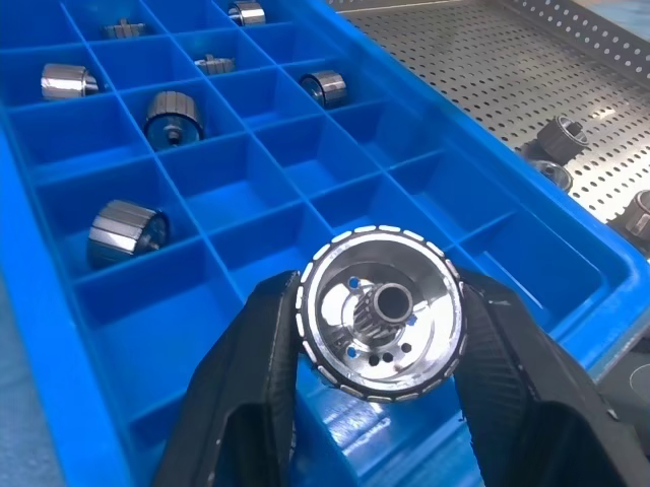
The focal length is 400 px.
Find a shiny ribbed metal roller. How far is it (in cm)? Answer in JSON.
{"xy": [380, 320], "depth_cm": 8.6}
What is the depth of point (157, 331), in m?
0.177
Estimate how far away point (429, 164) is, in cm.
24.5
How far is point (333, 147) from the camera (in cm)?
24.6
